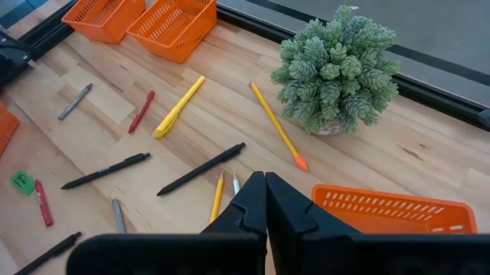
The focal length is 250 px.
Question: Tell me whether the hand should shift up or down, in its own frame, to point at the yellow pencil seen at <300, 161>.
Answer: down

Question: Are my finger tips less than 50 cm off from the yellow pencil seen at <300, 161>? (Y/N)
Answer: Y

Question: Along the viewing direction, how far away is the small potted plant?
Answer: approx. 25.1 cm

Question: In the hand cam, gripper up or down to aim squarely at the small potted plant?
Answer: up

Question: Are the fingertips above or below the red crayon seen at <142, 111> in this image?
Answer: below

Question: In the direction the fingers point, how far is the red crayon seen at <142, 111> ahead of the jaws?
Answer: approx. 32.1 cm

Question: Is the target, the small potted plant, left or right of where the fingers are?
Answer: right

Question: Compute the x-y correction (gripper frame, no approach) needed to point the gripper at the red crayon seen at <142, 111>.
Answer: left by 18.5 cm, down by 5.1 cm

